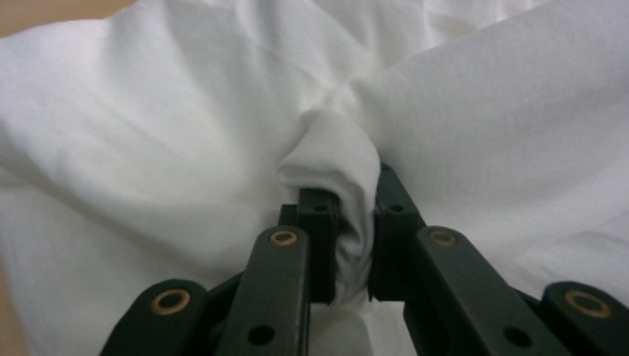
I need to know which of point (414, 270) and point (220, 220) is farther from the camera.
[A] point (220, 220) [B] point (414, 270)

[A]

I need to know which of point (396, 34) and point (555, 82) is farther from the camera.
[A] point (396, 34) [B] point (555, 82)

[A]

I need to know which of point (208, 330) and point (411, 22) is farther from the camera.
[A] point (411, 22) [B] point (208, 330)

[A]

Give the depth of point (392, 39) relative to the camera.
[A] 0.144m [B] 0.242m [C] 0.085m

[A]

Can you estimate how far point (396, 34) is from point (392, 39)?

0.003m

Not the pixel distance, the real one: how far is point (411, 22) from point (208, 330)?
[A] 0.146m [B] 0.306m [C] 0.069m [D] 0.644m

[A]

